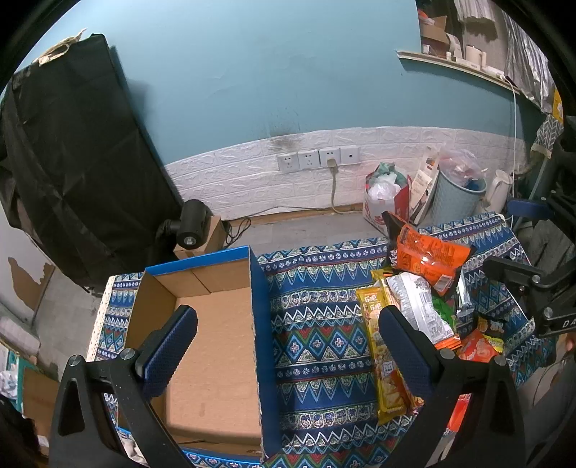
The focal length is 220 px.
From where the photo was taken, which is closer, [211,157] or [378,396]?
[378,396]

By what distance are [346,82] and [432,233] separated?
0.580 meters

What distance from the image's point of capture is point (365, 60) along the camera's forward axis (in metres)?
0.523

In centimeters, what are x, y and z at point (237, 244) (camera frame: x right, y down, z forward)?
(-23.2, 0.9, 102.1)

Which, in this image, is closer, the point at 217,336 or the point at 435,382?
the point at 435,382

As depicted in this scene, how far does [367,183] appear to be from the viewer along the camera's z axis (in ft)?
2.523

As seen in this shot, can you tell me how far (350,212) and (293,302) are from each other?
0.760 m

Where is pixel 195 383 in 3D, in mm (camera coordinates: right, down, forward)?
(-160, 247, 305)

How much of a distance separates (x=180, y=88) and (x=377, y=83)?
2.339ft

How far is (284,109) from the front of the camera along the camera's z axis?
69.2 cm

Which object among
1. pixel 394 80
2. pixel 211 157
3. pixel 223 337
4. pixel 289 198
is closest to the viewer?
pixel 223 337

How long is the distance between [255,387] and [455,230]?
0.513m

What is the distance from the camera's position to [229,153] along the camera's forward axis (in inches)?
32.42

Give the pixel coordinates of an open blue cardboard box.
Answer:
(257, 310)

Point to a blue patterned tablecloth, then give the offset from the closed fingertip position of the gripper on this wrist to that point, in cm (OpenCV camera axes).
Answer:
[317, 320], offset (5.0, 9.1, 20.7)

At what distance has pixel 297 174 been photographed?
0.904 metres

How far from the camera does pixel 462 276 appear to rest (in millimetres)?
321

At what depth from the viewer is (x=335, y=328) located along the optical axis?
33.3 cm

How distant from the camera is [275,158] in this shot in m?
0.846
